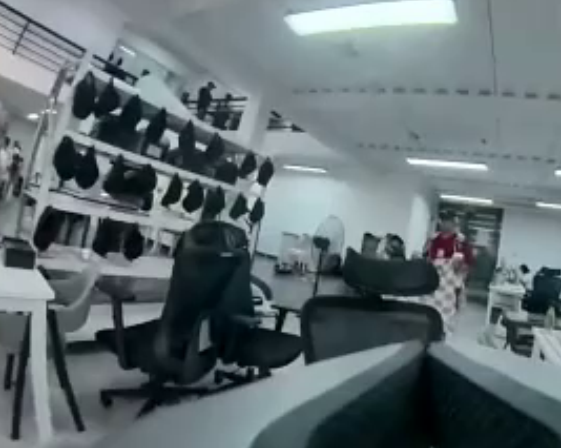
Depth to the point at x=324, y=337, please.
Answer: 3.3 ft.
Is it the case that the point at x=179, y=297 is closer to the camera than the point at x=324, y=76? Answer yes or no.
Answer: Yes.
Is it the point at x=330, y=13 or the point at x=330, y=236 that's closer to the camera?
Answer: The point at x=330, y=13.
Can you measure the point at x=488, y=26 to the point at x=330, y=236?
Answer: 11.5 ft.
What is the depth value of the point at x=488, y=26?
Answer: 5.6 ft.
